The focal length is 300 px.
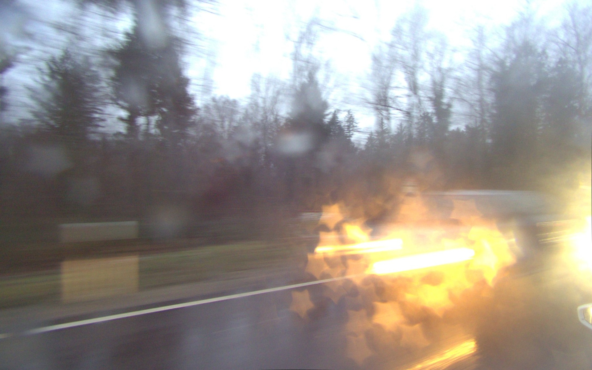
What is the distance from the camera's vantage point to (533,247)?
4.97 meters

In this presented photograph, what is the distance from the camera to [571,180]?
29.7 m

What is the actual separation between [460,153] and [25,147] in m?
27.9

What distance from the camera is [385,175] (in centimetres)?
2196

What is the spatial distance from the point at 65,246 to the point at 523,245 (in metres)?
9.78

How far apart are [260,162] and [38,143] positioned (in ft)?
32.0

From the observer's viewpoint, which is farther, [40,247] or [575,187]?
[575,187]

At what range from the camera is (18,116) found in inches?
442

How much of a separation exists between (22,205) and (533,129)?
31.6m

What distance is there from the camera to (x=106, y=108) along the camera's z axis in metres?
18.8

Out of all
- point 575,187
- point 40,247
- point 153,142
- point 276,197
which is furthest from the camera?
point 575,187

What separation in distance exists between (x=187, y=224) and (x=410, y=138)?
57.9 feet

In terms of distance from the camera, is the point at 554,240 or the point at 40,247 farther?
the point at 40,247

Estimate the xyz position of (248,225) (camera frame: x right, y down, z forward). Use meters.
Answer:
(-1.75, 1.29, 10.77)

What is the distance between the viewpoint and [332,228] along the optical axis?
16742 millimetres

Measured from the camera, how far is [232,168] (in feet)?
48.1

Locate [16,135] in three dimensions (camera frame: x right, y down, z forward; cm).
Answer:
(-1208, -213, 1300)

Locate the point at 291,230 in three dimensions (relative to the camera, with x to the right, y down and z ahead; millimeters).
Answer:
(-307, 1860, 13623)

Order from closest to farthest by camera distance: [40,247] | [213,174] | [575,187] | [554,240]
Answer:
[554,240] → [40,247] → [213,174] → [575,187]

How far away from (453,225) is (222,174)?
36.9 feet

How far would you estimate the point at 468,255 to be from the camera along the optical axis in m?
4.70

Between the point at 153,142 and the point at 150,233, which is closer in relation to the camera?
the point at 150,233

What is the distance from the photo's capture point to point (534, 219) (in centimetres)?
491
